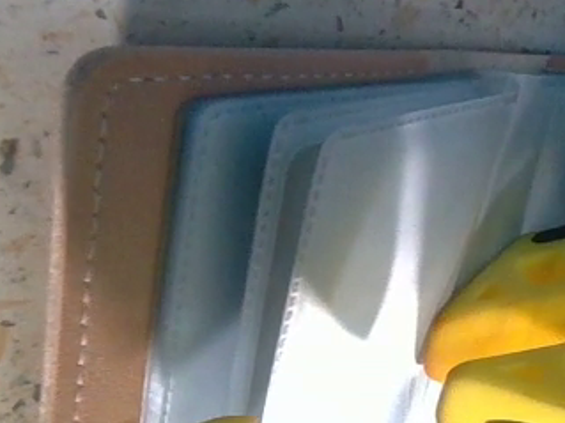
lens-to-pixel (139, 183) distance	89 millimeters.
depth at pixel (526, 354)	121 millimeters.
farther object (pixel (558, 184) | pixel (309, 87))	Pixel (558, 184).
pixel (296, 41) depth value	98 millimeters.
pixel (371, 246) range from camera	111 millimeters.
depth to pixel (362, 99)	103 millimeters.
